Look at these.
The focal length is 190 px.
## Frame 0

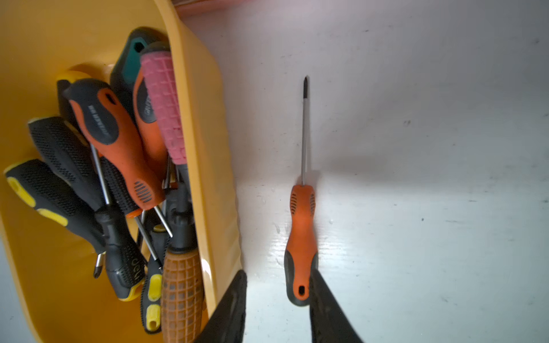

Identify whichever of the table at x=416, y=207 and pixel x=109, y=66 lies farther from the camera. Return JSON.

{"value": "pixel x=109, y=66"}

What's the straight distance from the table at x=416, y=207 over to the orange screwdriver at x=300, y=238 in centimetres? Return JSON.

{"value_cm": 8.4}

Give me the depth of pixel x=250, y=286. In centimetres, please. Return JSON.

{"value_cm": 17.6}

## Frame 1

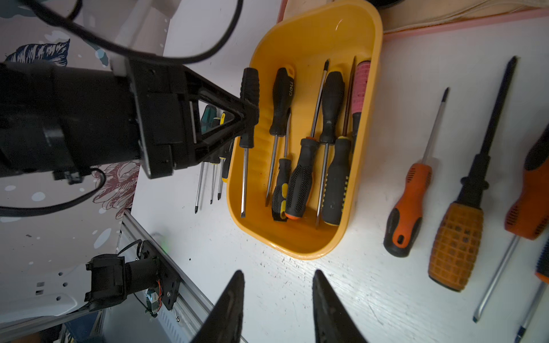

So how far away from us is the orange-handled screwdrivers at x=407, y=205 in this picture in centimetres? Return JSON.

{"value_cm": 17.7}

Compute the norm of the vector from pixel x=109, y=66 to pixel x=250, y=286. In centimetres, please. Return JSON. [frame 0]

{"value_cm": 22.0}

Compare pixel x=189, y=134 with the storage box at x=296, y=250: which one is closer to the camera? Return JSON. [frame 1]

{"value": "pixel x=189, y=134"}

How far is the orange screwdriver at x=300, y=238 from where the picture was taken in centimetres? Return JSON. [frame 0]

{"value_cm": 13.9}

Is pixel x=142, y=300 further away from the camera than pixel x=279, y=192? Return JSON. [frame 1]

{"value": true}

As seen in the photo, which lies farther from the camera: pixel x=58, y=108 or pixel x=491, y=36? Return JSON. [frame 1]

{"value": "pixel x=491, y=36"}

